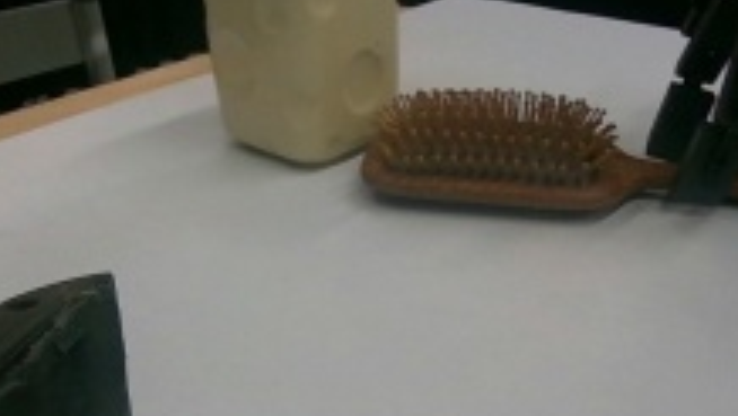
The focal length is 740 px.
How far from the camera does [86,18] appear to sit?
1827 millimetres

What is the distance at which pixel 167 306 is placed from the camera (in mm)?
296

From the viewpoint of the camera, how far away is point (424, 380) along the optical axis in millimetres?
250

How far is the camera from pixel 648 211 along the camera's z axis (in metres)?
0.351

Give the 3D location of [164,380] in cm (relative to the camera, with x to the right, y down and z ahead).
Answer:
(-7.1, 6.0, 25.6)

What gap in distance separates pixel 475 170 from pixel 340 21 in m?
0.103

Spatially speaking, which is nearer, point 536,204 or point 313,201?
point 536,204

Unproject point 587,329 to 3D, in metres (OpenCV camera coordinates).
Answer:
(0.083, 0.046, 0.271)

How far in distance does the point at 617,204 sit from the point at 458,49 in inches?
10.80

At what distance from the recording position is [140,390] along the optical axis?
0.826 ft

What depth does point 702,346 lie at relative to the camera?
26.0 cm

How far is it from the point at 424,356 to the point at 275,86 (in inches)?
7.11

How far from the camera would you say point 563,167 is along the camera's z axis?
0.340 meters

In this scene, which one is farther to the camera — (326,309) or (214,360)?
(326,309)

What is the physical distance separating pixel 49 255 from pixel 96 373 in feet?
0.898

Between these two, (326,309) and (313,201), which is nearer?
(326,309)

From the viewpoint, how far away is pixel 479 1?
727 millimetres

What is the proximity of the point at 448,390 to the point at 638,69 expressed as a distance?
1.251 ft

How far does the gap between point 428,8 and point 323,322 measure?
1.596ft

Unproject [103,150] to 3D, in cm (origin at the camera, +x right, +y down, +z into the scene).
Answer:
(-15.1, -3.2, 43.6)

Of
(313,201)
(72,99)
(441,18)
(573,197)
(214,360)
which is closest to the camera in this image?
(214,360)

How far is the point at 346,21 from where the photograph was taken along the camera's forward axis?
1.236ft

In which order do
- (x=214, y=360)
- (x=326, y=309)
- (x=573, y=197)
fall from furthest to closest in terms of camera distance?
(x=573, y=197) → (x=326, y=309) → (x=214, y=360)
